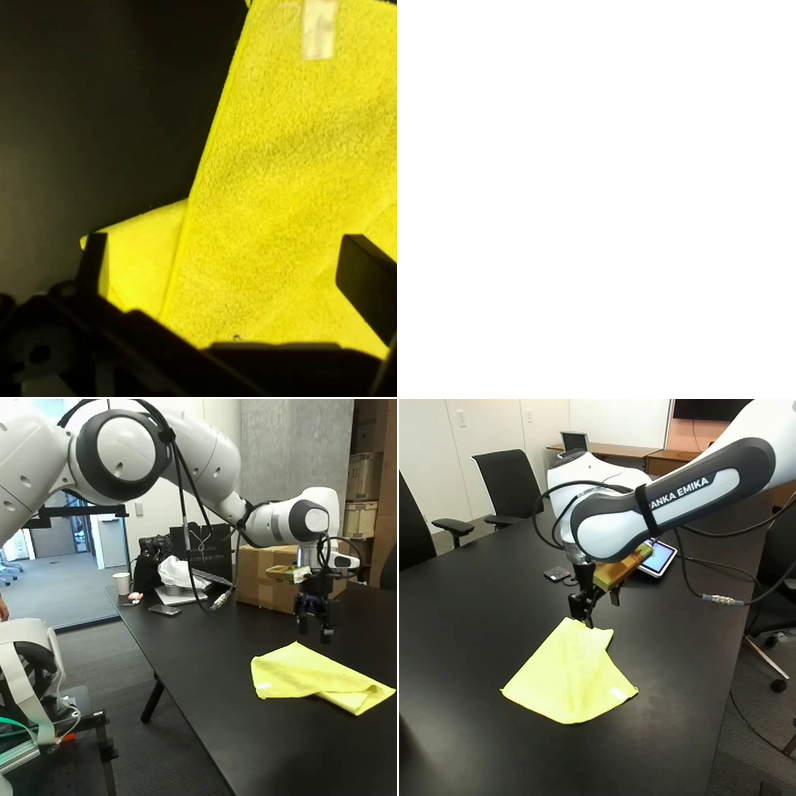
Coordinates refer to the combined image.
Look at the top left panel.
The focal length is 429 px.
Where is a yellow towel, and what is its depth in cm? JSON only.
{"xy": [341, 152], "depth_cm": 27.6}
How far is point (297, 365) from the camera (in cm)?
9.0
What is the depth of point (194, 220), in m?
0.302
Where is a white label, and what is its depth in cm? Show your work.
Location: (319, 28)
Endpoints: (302, 26), (334, 28)
Apparent size = √((334 - 302)² + (28 - 26)²) = 32 px
Real size ≈ 1.9 cm
Distance = focal length · real size / apparent size = 429 · 1.9 / 32 = 25.5 cm
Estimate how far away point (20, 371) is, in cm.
11.3
